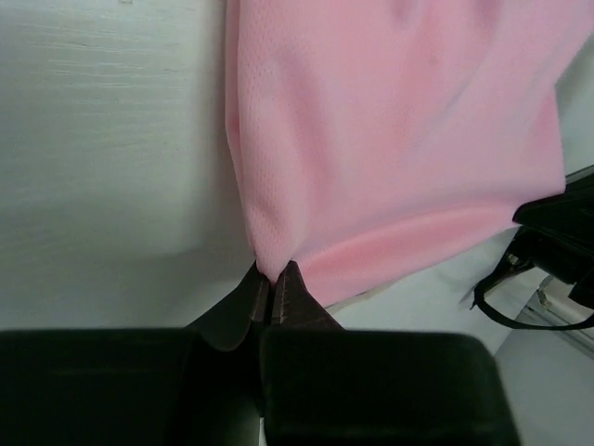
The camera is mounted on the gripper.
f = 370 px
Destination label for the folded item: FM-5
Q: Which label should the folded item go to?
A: FM-5
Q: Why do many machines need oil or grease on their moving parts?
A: Lubrication reduces friction and wear where parts rub against each other.
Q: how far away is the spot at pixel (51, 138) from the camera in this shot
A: 95 millimeters
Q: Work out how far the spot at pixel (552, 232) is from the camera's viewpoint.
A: 260 millimeters
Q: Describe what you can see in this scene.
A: A dark gripper at the bottom of the view is pinching the edge of a pink cloth. The cloth spreads over a pale surface, and another dark device with a curved black cable is at the right side.
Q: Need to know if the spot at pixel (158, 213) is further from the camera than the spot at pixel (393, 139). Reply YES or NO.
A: NO
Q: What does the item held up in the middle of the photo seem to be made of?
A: Soft fabric
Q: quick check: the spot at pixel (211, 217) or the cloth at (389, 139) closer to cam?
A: the spot at pixel (211, 217)
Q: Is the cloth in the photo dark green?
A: No, it's pink.
